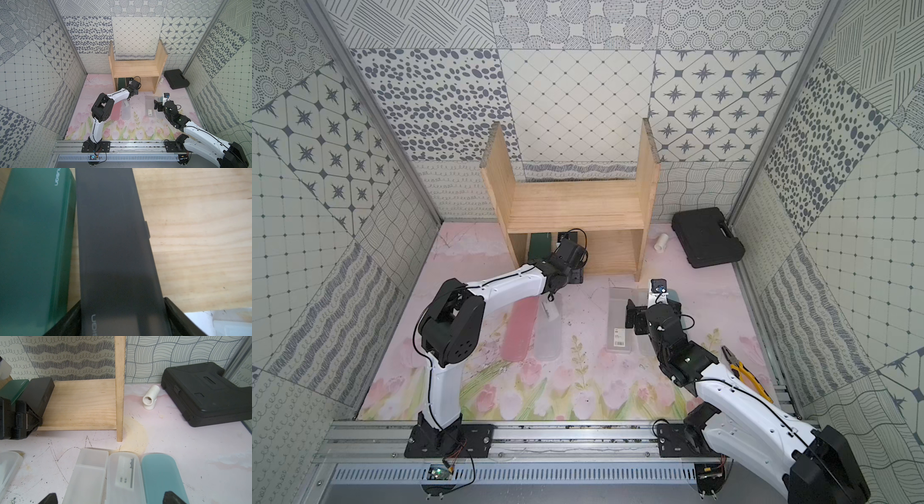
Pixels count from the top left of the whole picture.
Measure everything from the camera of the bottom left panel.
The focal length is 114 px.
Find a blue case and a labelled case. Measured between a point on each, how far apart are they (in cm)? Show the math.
Blue case: at (160, 483), depth ≈ 23.2 cm
Labelled case: at (83, 491), depth ≈ 22.6 cm
Difference across the image ≈ 15.6 cm
Depth difference = 23.2 - 22.6 = 0.6 cm
Distance = sqrt(difference across the image^2 + depth difference^2) = sqrt(15.6^2 + 0.6^2) = 15.6 cm
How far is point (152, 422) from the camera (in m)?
0.35
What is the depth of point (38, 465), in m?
0.29
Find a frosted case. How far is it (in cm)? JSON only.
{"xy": [124, 491], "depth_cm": 22.6}
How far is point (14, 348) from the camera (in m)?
0.46
